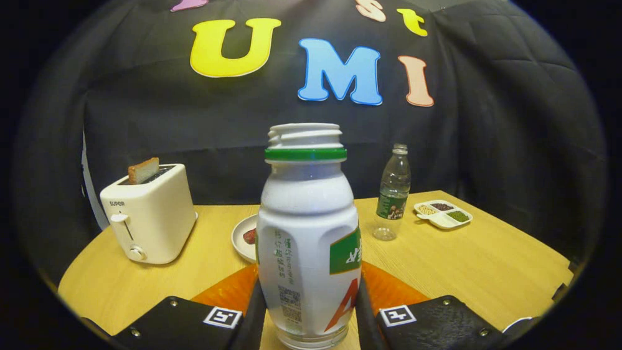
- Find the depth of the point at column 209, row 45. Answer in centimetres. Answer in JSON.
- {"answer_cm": 47.5}
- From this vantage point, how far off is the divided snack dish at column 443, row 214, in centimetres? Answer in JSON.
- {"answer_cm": 47.2}
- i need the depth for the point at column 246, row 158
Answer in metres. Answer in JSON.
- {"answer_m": 0.604}
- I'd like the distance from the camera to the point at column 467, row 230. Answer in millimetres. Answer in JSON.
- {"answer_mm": 398}
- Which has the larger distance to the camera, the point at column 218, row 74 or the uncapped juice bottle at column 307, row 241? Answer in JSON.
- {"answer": "point at column 218, row 74"}
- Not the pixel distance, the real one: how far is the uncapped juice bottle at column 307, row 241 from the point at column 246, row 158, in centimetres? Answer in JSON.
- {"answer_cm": 56.8}
